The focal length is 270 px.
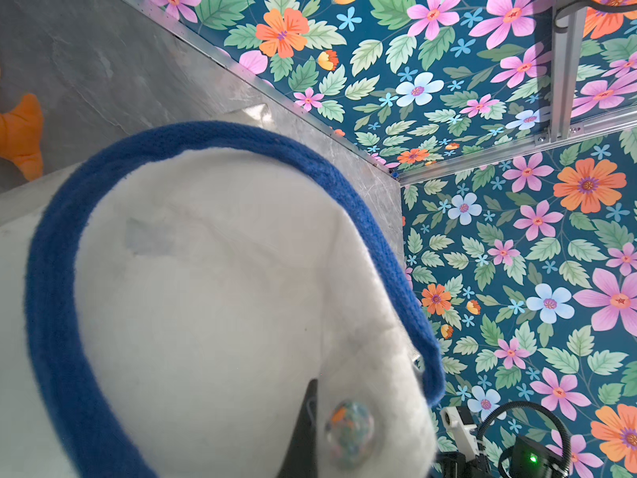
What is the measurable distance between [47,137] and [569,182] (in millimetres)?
931

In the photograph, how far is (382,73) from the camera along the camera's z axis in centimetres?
47.2

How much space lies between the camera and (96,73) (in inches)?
11.21

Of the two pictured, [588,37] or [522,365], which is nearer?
[588,37]

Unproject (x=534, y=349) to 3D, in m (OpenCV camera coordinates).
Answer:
(0.546, 0.260, 0.642)

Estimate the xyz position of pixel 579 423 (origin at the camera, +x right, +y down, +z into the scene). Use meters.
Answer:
(0.597, 0.395, 0.577)

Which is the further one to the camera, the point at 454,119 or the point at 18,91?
the point at 454,119

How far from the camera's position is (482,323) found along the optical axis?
72.5 centimetres

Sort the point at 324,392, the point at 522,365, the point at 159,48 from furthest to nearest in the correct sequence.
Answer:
1. the point at 522,365
2. the point at 159,48
3. the point at 324,392

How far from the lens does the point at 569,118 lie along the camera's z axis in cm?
53.9

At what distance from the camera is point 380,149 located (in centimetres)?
72.6

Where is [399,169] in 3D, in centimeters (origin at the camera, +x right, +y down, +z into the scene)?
(26.3, -21.1, 85.7)

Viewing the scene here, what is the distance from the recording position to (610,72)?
453 millimetres

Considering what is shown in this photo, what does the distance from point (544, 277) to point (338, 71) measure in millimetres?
665

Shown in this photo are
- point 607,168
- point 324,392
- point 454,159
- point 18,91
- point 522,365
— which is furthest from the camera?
point 454,159

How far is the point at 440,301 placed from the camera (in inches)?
31.86

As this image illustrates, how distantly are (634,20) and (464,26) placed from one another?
0.24 meters

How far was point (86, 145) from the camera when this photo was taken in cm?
27.0

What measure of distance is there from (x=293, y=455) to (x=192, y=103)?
15.65 inches

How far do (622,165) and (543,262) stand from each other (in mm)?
250

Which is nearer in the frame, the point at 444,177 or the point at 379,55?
the point at 379,55

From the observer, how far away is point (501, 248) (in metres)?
0.70

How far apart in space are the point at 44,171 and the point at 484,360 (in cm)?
92.6
